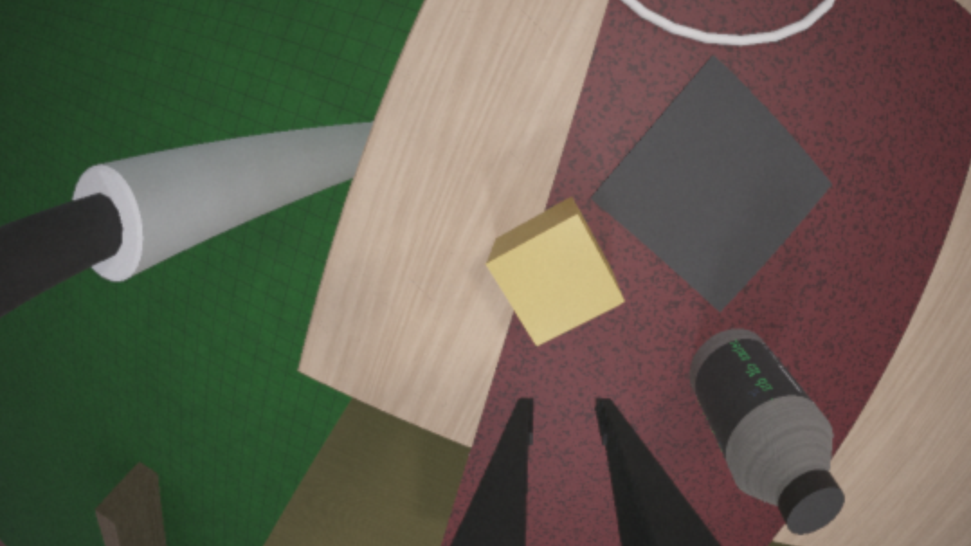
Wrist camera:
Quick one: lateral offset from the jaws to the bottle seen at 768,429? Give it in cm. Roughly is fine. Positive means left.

-10

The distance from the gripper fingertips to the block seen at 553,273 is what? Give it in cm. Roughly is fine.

10

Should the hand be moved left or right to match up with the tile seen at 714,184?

right

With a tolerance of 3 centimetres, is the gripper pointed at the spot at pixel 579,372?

No

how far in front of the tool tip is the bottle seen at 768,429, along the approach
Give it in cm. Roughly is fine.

5

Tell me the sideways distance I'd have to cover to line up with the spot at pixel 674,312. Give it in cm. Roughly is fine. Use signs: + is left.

-8

